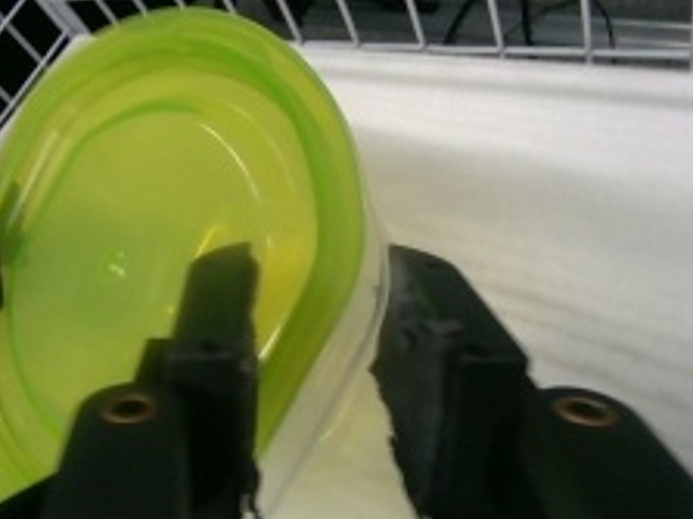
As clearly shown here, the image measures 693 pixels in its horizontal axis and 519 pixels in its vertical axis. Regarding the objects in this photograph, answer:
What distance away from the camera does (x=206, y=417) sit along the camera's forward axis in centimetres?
7.5

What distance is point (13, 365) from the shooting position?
15.4 centimetres

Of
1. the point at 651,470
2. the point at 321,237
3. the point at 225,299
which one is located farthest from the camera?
the point at 321,237

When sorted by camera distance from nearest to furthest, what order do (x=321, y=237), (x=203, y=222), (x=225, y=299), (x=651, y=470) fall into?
(x=651, y=470) < (x=225, y=299) < (x=321, y=237) < (x=203, y=222)

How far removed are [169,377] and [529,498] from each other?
41 mm

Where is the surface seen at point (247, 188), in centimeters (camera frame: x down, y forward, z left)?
(-1.4, 12.9, 1.9)

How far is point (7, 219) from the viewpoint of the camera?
0.482 feet

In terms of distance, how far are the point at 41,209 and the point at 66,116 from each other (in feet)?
0.07

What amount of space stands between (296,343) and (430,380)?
0.128ft

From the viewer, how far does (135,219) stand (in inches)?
5.76

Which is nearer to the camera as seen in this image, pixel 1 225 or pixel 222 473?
pixel 222 473

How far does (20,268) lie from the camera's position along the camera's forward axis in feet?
0.50

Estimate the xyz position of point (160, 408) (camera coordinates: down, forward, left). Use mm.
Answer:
(16, 69, 20)

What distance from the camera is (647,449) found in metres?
0.07

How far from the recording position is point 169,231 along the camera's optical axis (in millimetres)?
144

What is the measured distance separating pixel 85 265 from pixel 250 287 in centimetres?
7.7

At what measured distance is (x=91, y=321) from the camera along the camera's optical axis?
6.14 inches

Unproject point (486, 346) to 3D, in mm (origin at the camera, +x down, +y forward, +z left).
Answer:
(10, 79, -15)

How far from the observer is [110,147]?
0.14 metres

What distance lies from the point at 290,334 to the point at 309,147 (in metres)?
0.03

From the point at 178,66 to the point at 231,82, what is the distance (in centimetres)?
1.4

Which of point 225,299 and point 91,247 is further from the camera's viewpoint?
point 91,247
